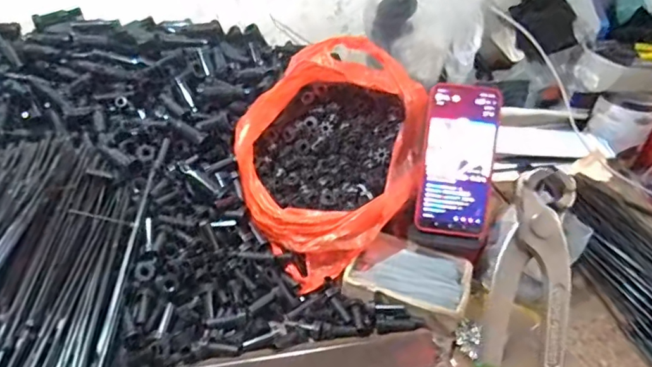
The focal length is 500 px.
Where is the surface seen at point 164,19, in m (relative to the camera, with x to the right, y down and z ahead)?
(-0.253, -0.255, 0.787)

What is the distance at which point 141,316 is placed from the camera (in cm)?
48.4

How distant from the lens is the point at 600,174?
2.536 ft

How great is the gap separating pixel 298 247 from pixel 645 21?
704mm

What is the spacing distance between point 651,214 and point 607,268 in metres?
0.177

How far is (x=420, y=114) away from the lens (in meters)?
0.571

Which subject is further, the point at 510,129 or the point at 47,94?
the point at 510,129

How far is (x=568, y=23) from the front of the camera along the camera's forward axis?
803 mm

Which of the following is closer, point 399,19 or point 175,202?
point 175,202

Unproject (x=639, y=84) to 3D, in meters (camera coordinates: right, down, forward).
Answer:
(0.496, -0.157, 0.797)

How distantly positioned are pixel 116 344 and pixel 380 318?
0.830 ft

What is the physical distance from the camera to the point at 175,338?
478 mm

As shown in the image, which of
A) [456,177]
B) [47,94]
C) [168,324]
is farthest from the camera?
[47,94]

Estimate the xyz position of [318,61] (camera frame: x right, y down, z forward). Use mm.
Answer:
(-9, -145, 600)

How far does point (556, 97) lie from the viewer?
0.846m

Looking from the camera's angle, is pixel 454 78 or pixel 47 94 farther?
pixel 454 78

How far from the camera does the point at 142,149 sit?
1.938 ft

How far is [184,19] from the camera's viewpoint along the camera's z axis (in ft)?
2.602

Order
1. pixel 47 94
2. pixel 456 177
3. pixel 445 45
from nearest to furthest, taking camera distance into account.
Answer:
1. pixel 456 177
2. pixel 47 94
3. pixel 445 45

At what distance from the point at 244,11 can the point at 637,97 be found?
2.083ft

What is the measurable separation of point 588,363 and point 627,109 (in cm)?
46.8

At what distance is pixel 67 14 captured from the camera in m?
0.754

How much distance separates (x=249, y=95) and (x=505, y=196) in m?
0.386
